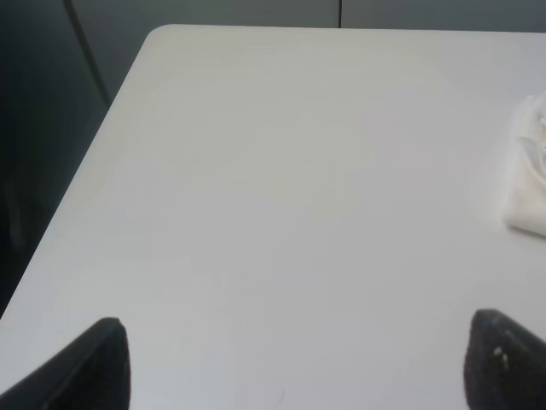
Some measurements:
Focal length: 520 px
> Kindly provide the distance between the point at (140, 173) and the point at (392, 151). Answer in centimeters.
25.1
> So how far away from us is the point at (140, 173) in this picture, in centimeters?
51.5
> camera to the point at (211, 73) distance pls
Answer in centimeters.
61.6
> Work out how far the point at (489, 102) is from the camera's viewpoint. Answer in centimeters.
55.0
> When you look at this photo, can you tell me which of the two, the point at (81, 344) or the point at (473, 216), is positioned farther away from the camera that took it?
point at (473, 216)
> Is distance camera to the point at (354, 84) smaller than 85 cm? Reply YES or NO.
YES
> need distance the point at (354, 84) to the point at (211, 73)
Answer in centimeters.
16.9
